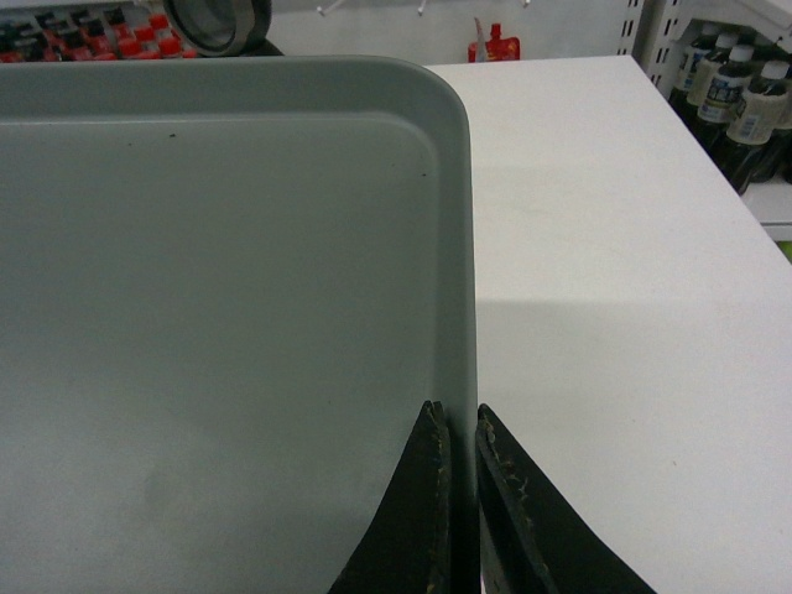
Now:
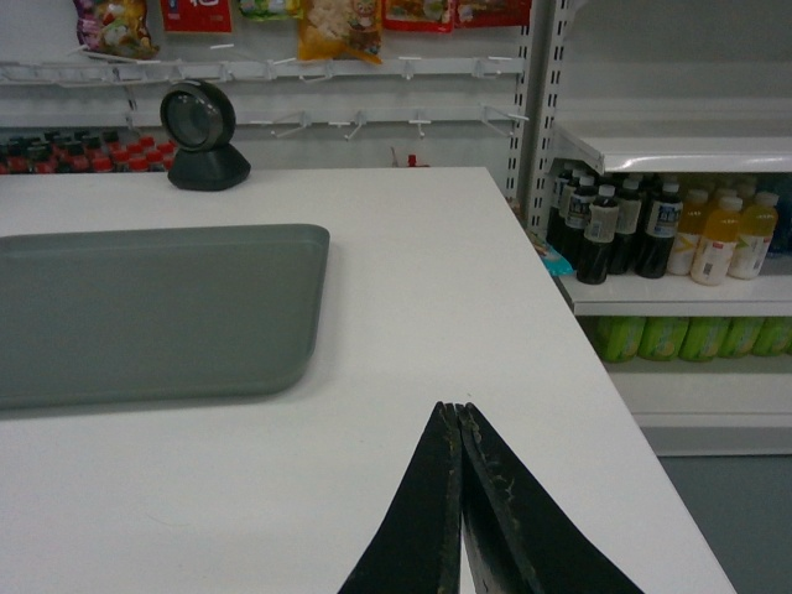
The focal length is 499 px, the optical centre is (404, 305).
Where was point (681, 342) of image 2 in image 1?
out of view
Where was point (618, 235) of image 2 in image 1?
[776, 132]
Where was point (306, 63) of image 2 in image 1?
out of view
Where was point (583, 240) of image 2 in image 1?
[723, 139]
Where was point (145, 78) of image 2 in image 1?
out of view
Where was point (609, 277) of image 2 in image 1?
[751, 187]
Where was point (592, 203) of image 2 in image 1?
[747, 88]
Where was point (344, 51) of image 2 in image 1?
out of view
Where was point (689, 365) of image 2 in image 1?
out of view
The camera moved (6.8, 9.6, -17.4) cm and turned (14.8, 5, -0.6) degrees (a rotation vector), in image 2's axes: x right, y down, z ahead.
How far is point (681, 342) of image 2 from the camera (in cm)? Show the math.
Match in image 1: out of view, so can't triangulate
Depth by eye ≈ 123.0 cm
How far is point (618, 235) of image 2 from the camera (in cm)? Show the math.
Match in image 1: (776, 132)
Lens distortion: small
Corrected for the turn = (776, 132) rotated by (-14.8, -5, 0.6) degrees = (697, 276)
Parallax in x = 697 - 618 = 79 px
Pixels from centre = 697 - 404 = 293 px
Depth = (focal length * move right - pixels from centre * move ahead) / parallax = (499 * 6.8 - 293 * (-17.4)) / 79 = (3393.2 - (-5098.2)) / 79 = 8491.4 / 79 = 107.5 cm
